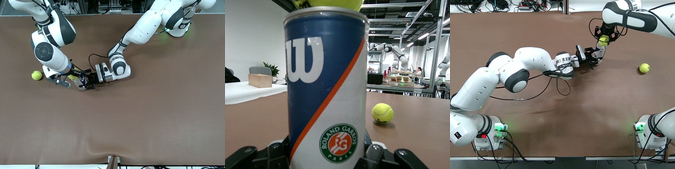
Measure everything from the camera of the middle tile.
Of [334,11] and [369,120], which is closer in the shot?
[334,11]

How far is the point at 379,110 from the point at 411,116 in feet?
0.631

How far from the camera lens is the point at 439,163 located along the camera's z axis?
0.267 metres

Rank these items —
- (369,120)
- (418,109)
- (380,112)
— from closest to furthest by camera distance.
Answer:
(380,112) < (369,120) < (418,109)

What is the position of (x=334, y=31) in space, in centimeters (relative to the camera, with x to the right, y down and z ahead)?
(-0.3, -3.4, 8.4)

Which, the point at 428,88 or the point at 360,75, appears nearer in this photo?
the point at 360,75

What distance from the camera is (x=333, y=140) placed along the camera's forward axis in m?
0.094

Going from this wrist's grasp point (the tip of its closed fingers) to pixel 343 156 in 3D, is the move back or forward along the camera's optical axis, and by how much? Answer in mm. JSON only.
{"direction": "back", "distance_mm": 66}

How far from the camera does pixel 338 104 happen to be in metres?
0.092

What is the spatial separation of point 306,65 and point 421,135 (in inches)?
16.39

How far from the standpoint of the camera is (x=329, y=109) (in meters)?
0.091

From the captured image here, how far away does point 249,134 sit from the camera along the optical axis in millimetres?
335

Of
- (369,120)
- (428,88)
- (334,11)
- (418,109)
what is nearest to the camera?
(334,11)

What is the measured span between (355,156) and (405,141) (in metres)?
0.298

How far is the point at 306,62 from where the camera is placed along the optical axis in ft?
0.289

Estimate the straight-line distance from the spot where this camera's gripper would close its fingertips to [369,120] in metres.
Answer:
0.342

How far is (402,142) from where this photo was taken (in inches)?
13.24

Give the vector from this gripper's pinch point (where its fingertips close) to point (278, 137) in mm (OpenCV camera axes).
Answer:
(-136, 63, 165)

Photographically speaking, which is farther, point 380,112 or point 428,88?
point 428,88

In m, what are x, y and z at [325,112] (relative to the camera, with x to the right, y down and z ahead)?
(-0.008, 0.018, 0.091)

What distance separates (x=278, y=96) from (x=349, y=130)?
74.7 centimetres

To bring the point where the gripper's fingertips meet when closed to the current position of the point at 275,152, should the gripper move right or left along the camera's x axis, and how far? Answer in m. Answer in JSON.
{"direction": "left", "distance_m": 0.038}

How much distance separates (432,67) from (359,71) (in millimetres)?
1786

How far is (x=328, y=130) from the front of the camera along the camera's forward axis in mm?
93

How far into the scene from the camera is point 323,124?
0.092 m

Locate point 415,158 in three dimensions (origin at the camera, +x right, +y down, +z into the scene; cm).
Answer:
(5.5, 5.2, 9.7)

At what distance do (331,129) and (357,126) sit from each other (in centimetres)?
2.1
